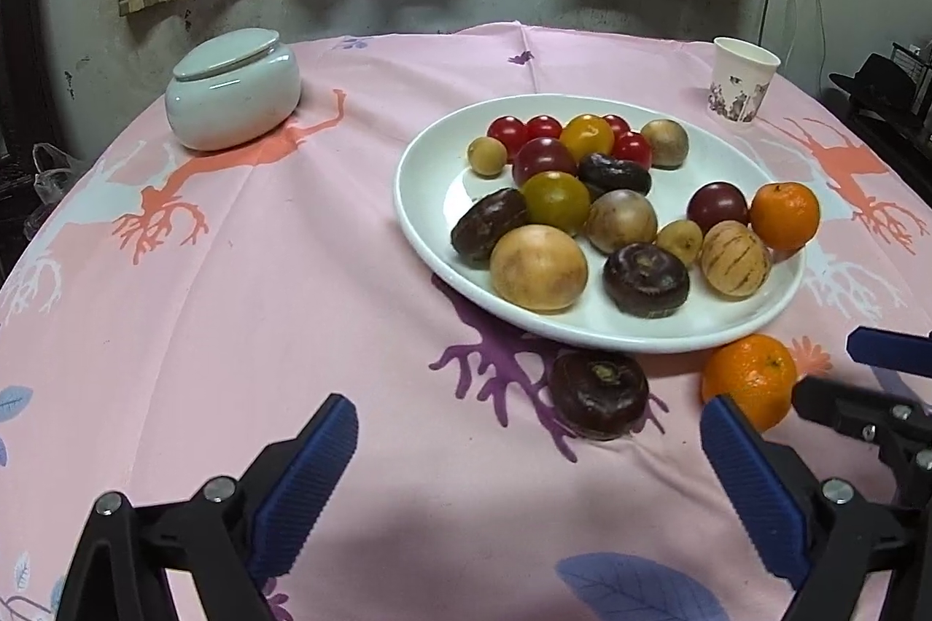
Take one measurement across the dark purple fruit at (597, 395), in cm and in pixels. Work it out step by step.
True span ≈ 4.0 cm
Edge pixels: (550, 395), (649, 395)
Apparent span = 649 - 550 = 99 px
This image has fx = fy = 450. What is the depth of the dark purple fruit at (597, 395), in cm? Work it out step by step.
Distance from the camera = focal length · true span / apparent span = 450 · 4.0 / 99 = 18.2 cm
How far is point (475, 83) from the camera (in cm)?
41.3
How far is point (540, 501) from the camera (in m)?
0.16
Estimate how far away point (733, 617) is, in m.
0.12
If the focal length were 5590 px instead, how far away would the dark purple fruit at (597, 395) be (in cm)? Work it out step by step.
Distance from the camera = focal length · true span / apparent span = 5590 · 4.0 / 99 = 225.9 cm
